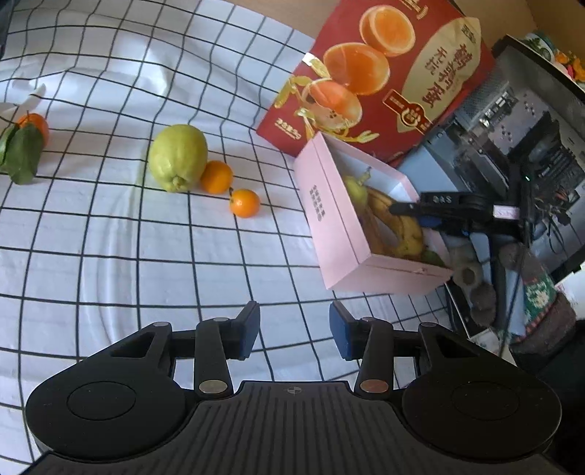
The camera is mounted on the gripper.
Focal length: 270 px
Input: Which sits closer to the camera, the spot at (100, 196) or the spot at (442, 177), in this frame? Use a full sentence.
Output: Of the spot at (100, 196) and the spot at (442, 177), nearest the camera position is the spot at (100, 196).
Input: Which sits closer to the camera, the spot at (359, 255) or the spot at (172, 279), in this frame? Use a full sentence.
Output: Of the spot at (359, 255) and the spot at (172, 279), nearest the camera position is the spot at (172, 279).
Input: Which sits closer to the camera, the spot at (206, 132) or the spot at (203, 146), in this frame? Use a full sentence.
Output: Of the spot at (206, 132) and the spot at (203, 146), nearest the camera position is the spot at (203, 146).
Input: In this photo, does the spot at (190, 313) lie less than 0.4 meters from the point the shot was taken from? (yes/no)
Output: Yes
